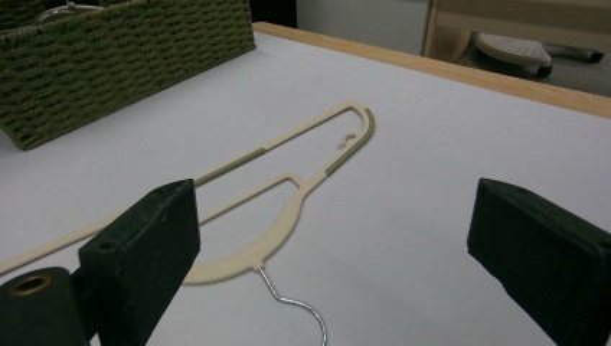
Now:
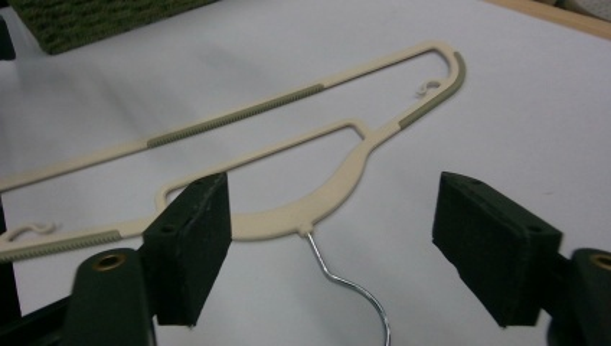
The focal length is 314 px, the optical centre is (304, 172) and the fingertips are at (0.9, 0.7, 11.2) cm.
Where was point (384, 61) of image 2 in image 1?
[312, 122]
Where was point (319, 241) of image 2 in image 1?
[270, 274]
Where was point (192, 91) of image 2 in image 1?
[154, 168]
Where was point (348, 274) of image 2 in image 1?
[292, 295]
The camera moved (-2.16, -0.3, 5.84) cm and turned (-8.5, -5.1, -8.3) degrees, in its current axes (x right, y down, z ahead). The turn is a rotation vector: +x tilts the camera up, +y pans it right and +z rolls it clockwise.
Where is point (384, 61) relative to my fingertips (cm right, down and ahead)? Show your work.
In image 1: (312, 122)
Lens distortion: small
Corrected for the turn = (312, 122) rotated by (8.5, 5.1, 8.3) degrees = (352, 76)
Disparity in x = 352 - 384 = -32 px
Pixels from centre = 352 - 304 = 48 px
Depth = (focal length · move right - pixels from centre · move ahead) / disparity = (314 · (-2.16) - 48 · 5.84) / (-32) = (-678.24 - 280.32) / (-32) = -958.56 / (-32) = 30.0 cm
Right of the camera = (x - centre x) · depth / focal length = (384 - 304) · 30.0 / 314 = 7.6 cm
Down from the camera = (y - centre y) · depth / focal length = (61 - 172) · 30.0 / 314 = -10.6 cm
Offset = (right, down, depth) - fingertips = (7.6, -10.6, 30.0) - (0.9, 0.7, 11.2) = (6.7, -11.3, 18.8) cm
Is that point where the fingertips would close? no
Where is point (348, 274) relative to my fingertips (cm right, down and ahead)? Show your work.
In image 1: (292, 295)
Lens distortion: small
Corrected for the turn = (292, 295) rotated by (8.5, 5.1, 8.3) degrees = (306, 243)
Disparity in x = 306 - 348 = -42 px
Pixels from centre = 306 - 304 = 2 px
Depth = (focal length · move right - pixels from centre · move ahead) / disparity = (314 · (-2.16) - 2 · 5.84) / (-42) = (-678.24 - 11.68) / (-42) = -689.92 / (-42) = 16.4 cm
Right of the camera = (x - centre x) · depth / focal length = (348 - 304) · 16.4 / 314 = 2.3 cm
Down from the camera = (y - centre y) · depth / focal length = (274 - 172) · 16.4 / 314 = 5.3 cm
Offset = (right, down, depth) - fingertips = (2.3, 5.3, 16.4) - (0.9, 0.7, 11.2) = (1.4, 4.6, 5.2) cm
Is that point where the fingertips would close? no
